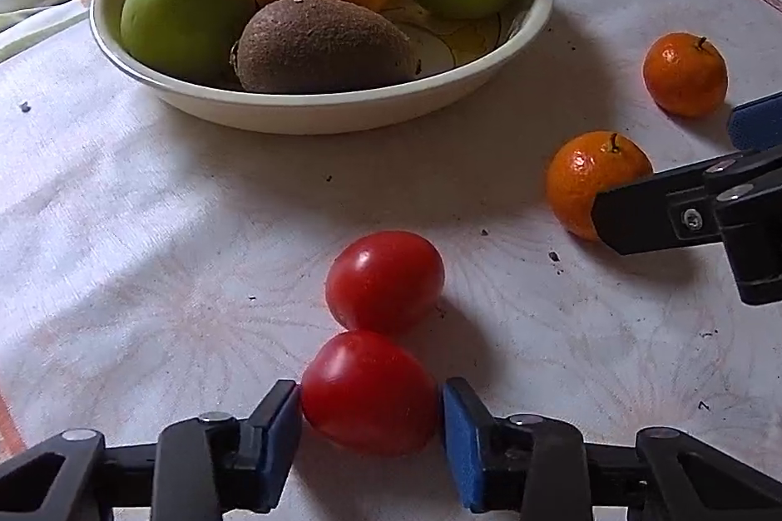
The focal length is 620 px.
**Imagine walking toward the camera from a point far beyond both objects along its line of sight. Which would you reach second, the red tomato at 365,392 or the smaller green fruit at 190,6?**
the red tomato

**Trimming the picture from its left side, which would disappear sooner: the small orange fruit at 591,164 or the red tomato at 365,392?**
the red tomato

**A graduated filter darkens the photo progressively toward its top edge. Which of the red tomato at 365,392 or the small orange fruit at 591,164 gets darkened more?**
the small orange fruit

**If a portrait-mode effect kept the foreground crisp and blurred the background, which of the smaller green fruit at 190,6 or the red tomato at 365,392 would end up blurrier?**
the smaller green fruit

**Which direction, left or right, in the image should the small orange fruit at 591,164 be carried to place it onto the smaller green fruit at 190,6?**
left

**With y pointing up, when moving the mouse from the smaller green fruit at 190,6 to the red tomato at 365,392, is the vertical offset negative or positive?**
negative

